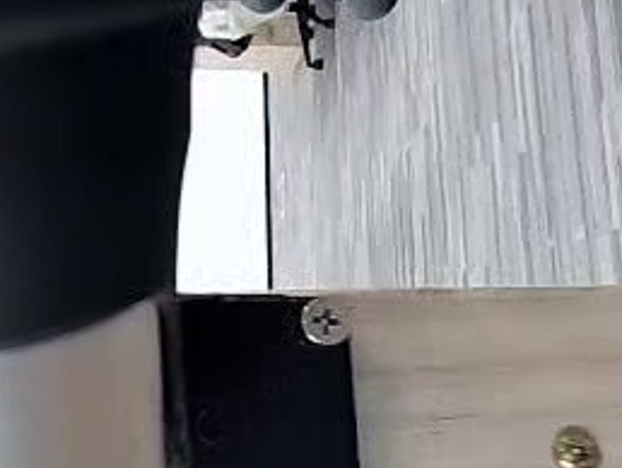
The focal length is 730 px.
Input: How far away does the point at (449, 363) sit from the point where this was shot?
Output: 172 millimeters.
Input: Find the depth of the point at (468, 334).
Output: Looks like 174 millimeters.
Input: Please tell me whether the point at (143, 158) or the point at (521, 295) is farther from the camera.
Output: The point at (521, 295), by depth.
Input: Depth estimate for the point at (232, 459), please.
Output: 151 millimeters from the camera.
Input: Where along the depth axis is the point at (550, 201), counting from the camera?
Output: 1416 millimeters, roughly.
